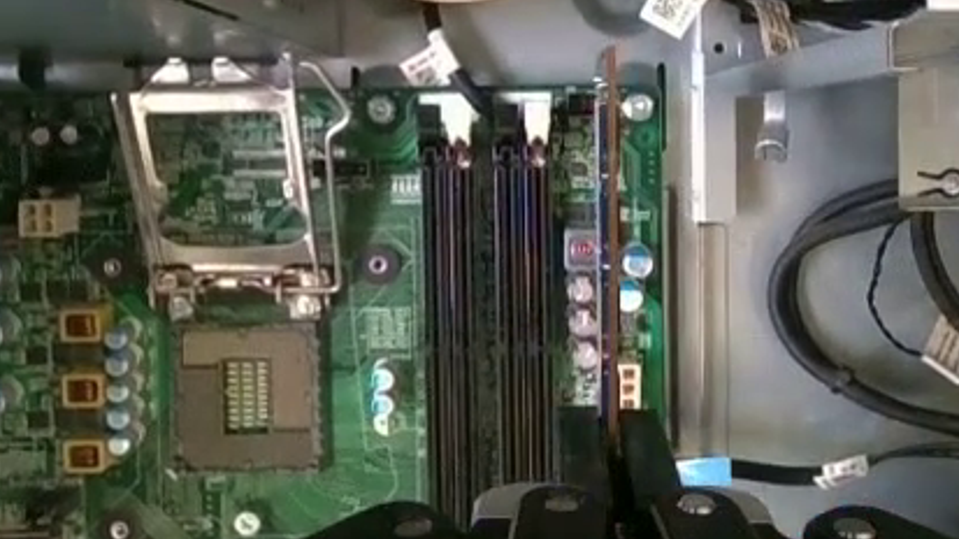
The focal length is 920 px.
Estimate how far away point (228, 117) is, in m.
0.257
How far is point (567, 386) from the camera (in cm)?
25.5
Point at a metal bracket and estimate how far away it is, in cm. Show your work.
Pixel: (291, 270)
Edge pixels: (133, 187), (335, 187)
Apparent span = 335 - 133 = 202 px
Real span ~ 5.3 cm
Distance = focal length * real span / apparent span = 920 * 5.3 / 202 = 24.1 cm
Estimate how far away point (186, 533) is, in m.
0.261
